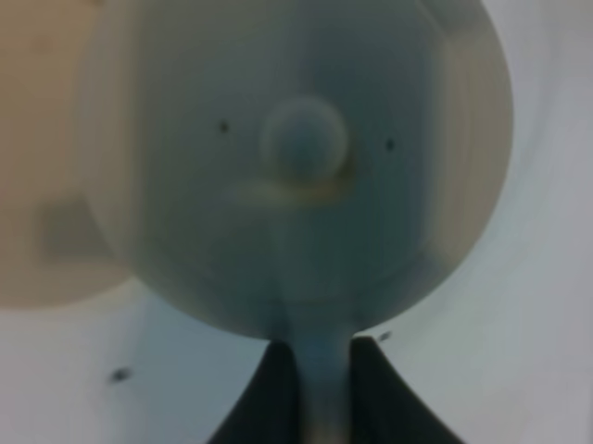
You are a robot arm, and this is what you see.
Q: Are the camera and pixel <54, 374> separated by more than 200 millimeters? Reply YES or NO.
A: YES
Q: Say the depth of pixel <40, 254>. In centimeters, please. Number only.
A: 22.1
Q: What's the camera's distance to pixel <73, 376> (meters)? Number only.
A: 0.244
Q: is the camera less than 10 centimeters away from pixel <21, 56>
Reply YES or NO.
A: NO
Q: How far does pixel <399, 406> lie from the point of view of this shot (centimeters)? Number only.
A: 8.7
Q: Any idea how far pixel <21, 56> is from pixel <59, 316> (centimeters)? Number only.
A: 10.2
